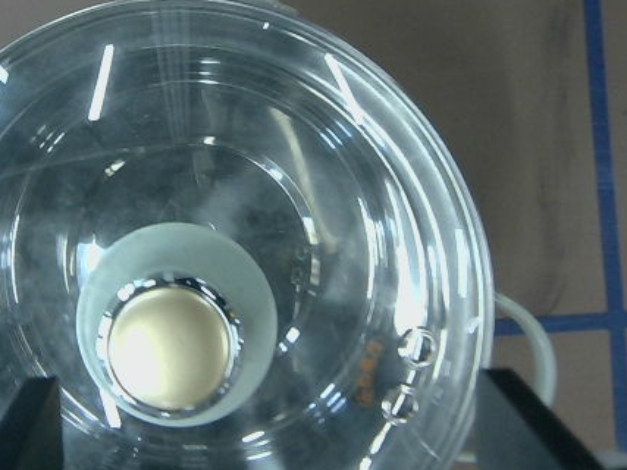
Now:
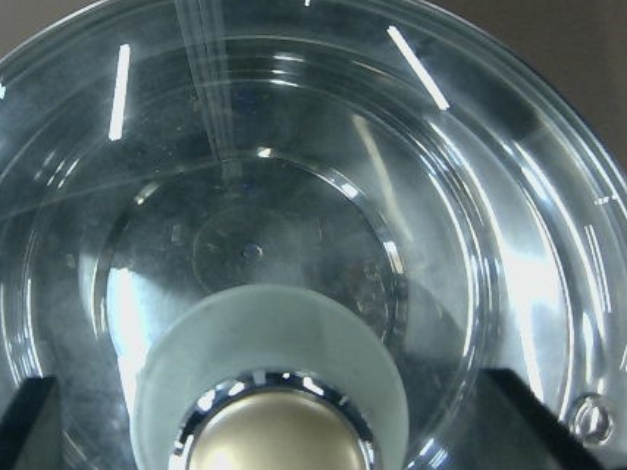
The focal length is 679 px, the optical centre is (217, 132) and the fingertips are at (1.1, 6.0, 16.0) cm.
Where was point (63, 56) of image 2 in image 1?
[51, 48]
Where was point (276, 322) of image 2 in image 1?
[186, 246]
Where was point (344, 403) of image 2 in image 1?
[228, 308]
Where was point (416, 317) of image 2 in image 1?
[324, 284]
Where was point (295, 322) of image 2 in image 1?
[201, 248]
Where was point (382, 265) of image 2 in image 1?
[300, 236]
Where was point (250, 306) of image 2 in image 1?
[165, 237]
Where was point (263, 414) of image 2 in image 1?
[167, 302]
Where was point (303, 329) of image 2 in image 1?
[205, 254]
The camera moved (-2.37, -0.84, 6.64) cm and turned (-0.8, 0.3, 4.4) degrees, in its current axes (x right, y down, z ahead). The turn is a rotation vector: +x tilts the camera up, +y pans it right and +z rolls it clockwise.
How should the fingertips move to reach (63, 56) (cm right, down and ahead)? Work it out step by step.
Match in image 1: (51, 48)
Lens distortion: small
Without the rotation = (51, 48) rotated by (0.8, -0.3, -4.4) degrees = (41, 51)
Disparity in x = 41 - 63 = -22 px
Pixels from centre = 41 - 217 = -176 px
Depth = (focal length * move right - pixels from centre * move ahead) / disparity = (679 * (-2.37) - (-176) * 6.64) / (-22) = (-1609.23 - (-1168.64)) / (-22) = -440.59 / (-22) = 20.0 cm
Right of the camera = (x - centre x) * depth / focal length = (63 - 217) * 20.0 / 679 = -4.5 cm
Down from the camera = (y - centre y) * depth / focal length = (56 - 132) * 20.0 / 679 = -2.2 cm
From the fingertips = (right, down, depth) - fingertips = (-4.5, -2.2, 20.0) - (1.1, 6.0, 16.0) = (-5.6, -8.2, 4.0) cm
Between the fingers? no
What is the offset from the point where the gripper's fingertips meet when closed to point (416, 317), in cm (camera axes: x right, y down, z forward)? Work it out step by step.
Match in image 1: (324, 284)
Lens distortion: small
Without the rotation = (324, 284) rotated by (0.8, -0.3, -4.4) degrees = (331, 265)
Disparity in x = 331 - 416 = -85 px
Pixels from centre = 331 - 217 = 114 px
Depth = (focal length * move right - pixels from centre * move ahead) / disparity = (679 * (-2.37) - 114 * 6.64) / (-85) = (-1609.23 - 756.96) / (-85) = -2366.19 / (-85) = 27.8 cm
Right of the camera = (x - centre x) * depth / focal length = (416 - 217) * 27.8 / 679 = 8.1 cm
Down from the camera = (y - centre y) * depth / focal length = (317 - 132) * 27.8 / 679 = 7.6 cm
From the fingertips = (right, down, depth) - fingertips = (8.1, 7.6, 27.8) - (1.1, 6.0, 16.0) = (7.0, 1.6, 11.8) cm
Between the fingers? no
